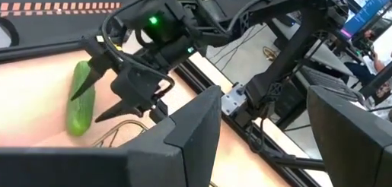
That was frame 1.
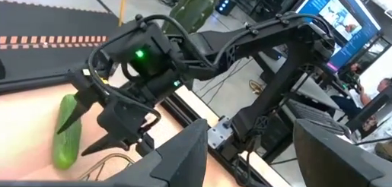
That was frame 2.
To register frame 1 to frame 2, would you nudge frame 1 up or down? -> Down
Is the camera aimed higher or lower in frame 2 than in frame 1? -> Higher
